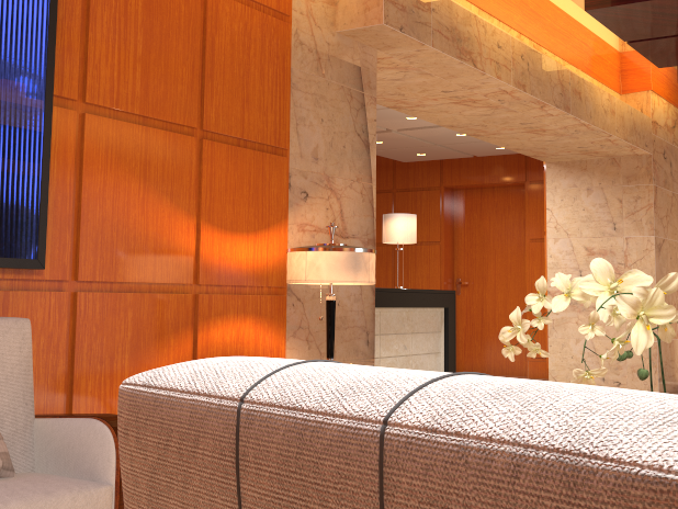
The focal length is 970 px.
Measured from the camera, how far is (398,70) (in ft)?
23.6

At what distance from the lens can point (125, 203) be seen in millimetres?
4558

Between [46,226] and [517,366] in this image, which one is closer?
[46,226]

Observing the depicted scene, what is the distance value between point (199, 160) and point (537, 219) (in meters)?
8.93

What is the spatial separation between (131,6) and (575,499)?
4493 millimetres

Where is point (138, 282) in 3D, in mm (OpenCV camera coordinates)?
(-945, 129, 4630)

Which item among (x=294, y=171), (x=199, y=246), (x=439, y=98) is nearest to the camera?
(x=199, y=246)

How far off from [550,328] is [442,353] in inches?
67.2

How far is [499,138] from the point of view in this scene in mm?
10170

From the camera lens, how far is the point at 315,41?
19.6 ft

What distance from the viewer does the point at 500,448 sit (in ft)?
1.54

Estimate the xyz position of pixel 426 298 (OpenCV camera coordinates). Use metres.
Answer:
(0.93, 0.47, 10.36)

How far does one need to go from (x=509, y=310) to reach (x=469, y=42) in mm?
7334

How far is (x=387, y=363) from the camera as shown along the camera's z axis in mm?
9811

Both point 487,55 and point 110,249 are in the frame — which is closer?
point 110,249

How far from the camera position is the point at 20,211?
13.1ft

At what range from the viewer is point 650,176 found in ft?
36.6

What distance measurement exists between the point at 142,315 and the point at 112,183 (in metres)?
0.64

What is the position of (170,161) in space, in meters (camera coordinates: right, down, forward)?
(-0.84, -0.46, 4.82)

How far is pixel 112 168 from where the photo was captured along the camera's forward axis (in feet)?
14.7

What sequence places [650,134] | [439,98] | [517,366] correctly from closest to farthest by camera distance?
[439,98]
[650,134]
[517,366]

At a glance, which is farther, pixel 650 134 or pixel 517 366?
pixel 517 366

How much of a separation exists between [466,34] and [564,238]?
204 inches
